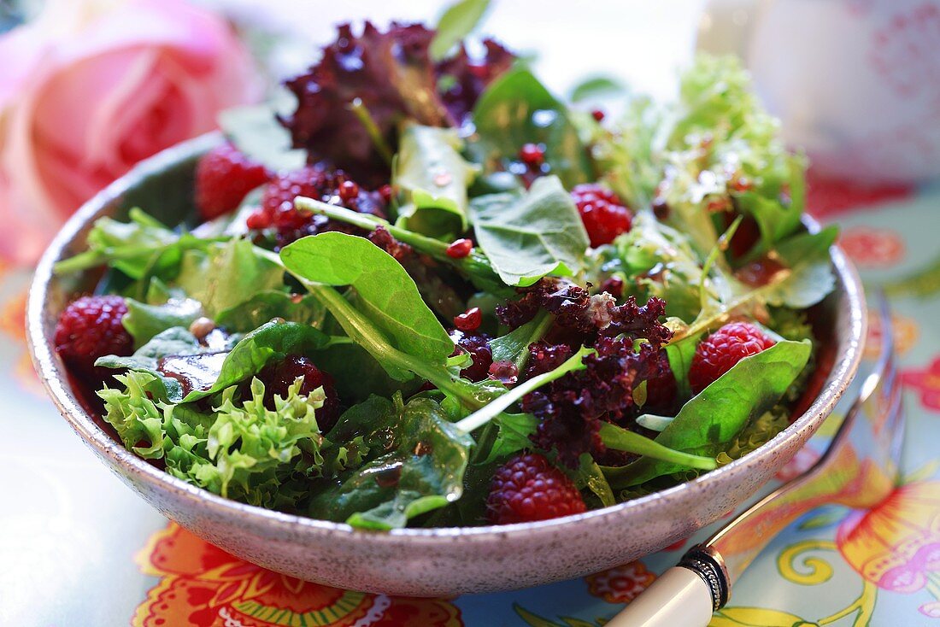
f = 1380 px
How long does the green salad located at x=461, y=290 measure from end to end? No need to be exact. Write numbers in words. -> eight inches
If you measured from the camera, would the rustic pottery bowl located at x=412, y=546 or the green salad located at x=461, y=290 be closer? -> the rustic pottery bowl
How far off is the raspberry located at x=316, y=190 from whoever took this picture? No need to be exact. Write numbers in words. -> fifteen inches
